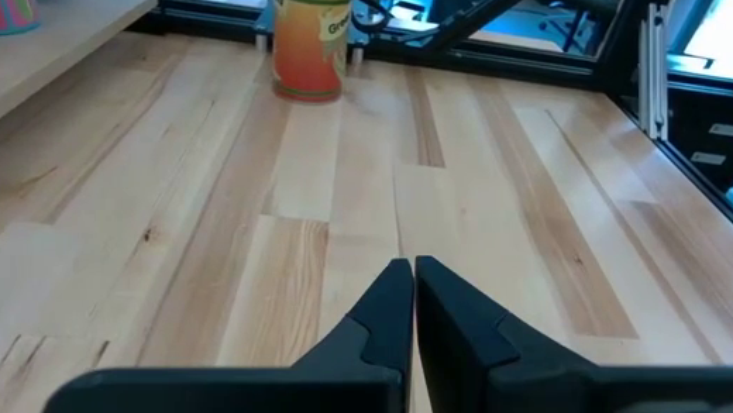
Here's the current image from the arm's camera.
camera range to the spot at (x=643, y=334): 255mm
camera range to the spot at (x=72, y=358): 198mm
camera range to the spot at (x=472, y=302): 80mm
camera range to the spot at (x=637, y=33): 501mm
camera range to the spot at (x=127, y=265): 242mm
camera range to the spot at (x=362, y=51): 506mm
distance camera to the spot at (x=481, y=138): 411mm
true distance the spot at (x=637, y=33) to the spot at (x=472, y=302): 550mm
